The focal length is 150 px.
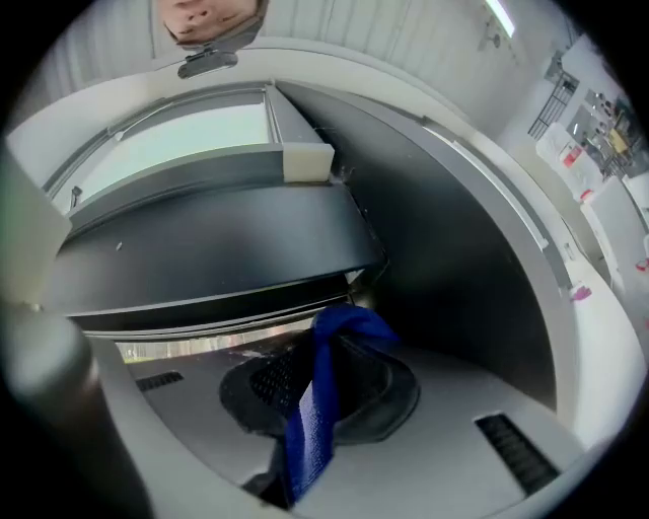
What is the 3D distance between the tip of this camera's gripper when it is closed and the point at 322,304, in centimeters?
1.8

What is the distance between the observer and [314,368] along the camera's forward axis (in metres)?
0.096

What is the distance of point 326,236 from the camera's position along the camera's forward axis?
0.076 metres

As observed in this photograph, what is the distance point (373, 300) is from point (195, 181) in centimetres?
13.9

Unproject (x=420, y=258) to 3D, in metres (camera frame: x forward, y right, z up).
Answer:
(0.059, 0.040, -0.002)

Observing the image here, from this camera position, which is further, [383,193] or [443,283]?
[383,193]

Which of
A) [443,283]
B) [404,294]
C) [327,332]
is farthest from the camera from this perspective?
[327,332]

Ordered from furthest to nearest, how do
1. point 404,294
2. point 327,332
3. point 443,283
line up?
point 327,332 > point 404,294 > point 443,283

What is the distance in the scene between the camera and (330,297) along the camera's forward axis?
0.117 meters

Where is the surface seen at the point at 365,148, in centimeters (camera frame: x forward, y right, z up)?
(7.4, 2.2, 5.9)

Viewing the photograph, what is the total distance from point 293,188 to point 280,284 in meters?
0.061

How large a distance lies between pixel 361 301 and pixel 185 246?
0.114 meters

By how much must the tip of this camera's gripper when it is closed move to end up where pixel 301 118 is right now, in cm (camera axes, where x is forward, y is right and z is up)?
(1.4, -1.7, 18.8)

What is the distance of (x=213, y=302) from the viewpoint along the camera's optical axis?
0.311 feet

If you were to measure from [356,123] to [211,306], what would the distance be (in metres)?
0.157

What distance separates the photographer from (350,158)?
0.288 feet

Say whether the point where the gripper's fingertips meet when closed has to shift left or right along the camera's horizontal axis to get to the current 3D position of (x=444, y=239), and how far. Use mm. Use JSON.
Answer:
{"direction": "right", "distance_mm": 51}

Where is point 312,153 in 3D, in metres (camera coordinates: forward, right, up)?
(0.088, -0.008, 0.065)

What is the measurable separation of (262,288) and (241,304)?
0.189ft

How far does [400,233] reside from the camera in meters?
0.067

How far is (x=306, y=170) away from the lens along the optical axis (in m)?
0.095

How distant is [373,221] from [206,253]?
87 mm

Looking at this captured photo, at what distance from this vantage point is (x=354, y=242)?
3.03 inches

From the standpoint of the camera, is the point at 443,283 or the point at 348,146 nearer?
the point at 443,283

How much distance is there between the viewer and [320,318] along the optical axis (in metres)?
0.102

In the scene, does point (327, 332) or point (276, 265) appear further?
point (327, 332)
